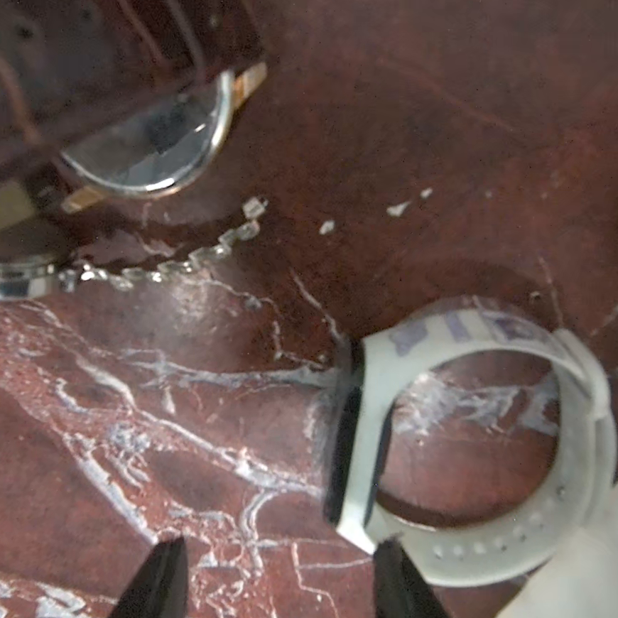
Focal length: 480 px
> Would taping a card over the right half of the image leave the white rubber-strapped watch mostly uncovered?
no
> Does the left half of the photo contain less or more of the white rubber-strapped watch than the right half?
less
